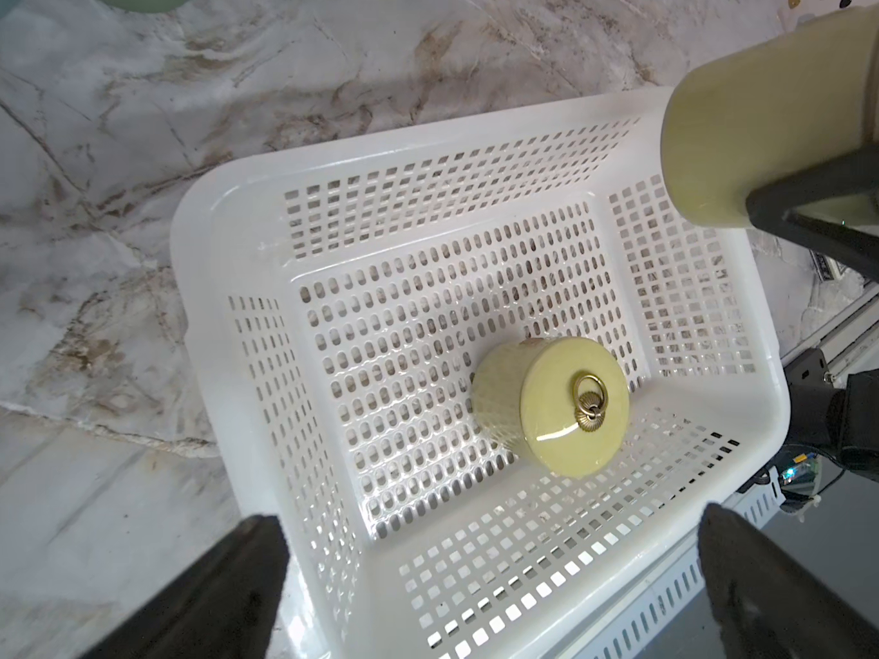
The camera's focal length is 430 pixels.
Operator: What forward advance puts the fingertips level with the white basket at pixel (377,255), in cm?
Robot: roughly 22.3 centimeters
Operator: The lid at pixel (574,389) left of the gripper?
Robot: no
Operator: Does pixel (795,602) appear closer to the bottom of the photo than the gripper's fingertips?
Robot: yes
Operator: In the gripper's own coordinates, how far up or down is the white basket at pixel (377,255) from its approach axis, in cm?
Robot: 3.2 centimeters down
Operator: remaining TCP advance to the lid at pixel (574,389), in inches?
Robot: roughly 5.6 inches
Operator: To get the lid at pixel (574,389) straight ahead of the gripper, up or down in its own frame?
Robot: down
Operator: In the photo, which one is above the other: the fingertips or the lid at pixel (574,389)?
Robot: the lid at pixel (574,389)
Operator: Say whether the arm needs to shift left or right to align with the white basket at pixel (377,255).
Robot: left
